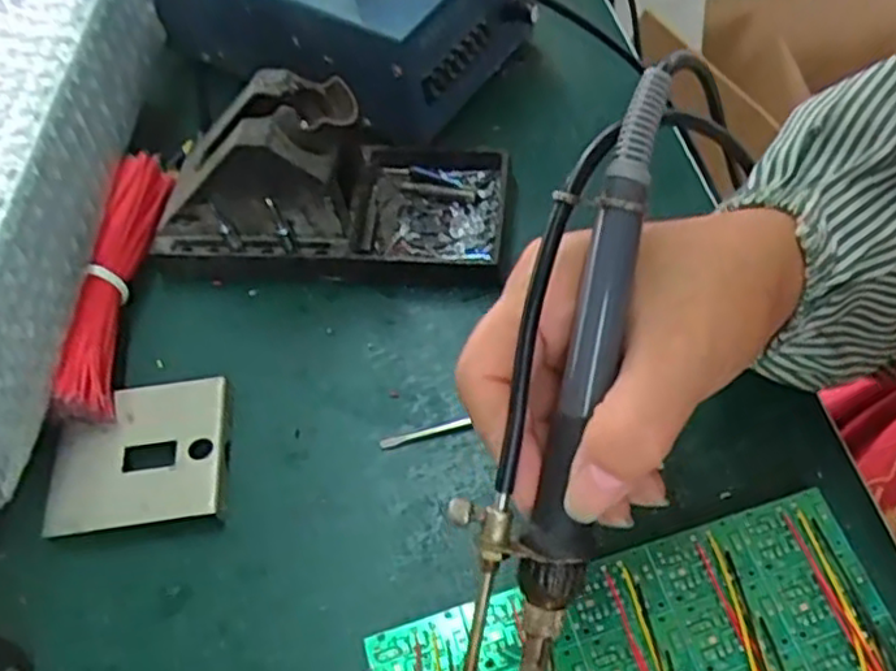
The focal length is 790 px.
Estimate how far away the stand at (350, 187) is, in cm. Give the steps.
Opposite edges: (174, 176), (511, 185)
Physical size ≈ 15.3 cm
Apparent size = √((511 − 174)² + (185 − 176)²) = 337 px
Distance = focal length × physical size ÷ apparent size = 790 × 15.3 ÷ 337 = 35.9 cm
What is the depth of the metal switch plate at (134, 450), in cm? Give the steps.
Opposite edges: (55, 457), (225, 457)
Physical size ≈ 6.9 cm
Apparent size = 225 − 55 = 170 px
Distance = focal length × physical size ÷ apparent size = 790 × 6.9 ÷ 170 = 32.1 cm
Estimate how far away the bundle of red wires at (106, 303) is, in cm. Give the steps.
Opposite edges: (147, 153), (78, 420)
Physical size ≈ 12.1 cm
Apparent size = √((147 − 78)² + (420 − 153)²) = 276 px
Distance = focal length × physical size ÷ apparent size = 790 × 12.1 ÷ 276 = 34.6 cm
